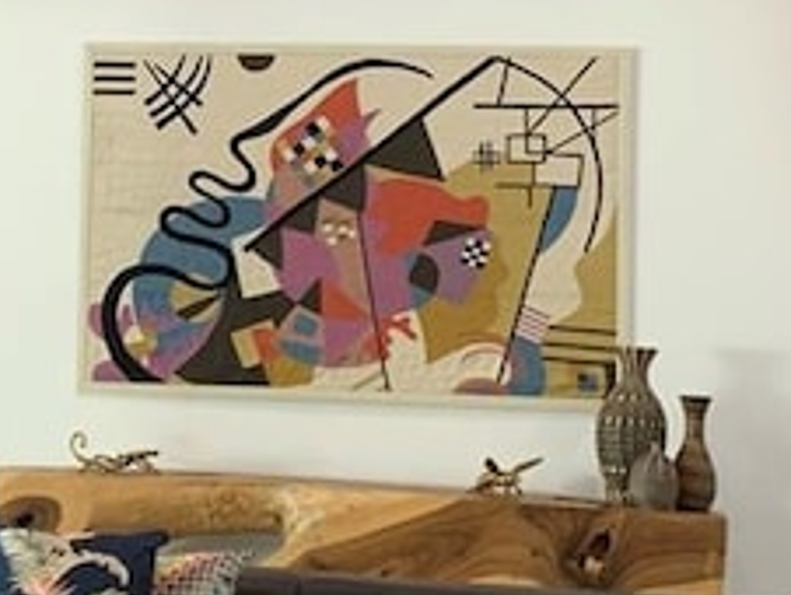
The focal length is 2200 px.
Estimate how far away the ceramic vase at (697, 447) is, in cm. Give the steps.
Edges: (692, 394), (698, 513)
Actual size ≈ 34.5 cm
Size in pixels = √((698 − 692)² + (513 − 394)²) = 119 px
Depth = focal length × actual size ÷ size in pixels = 2200 × 34.5 ÷ 119 = 637.8 cm
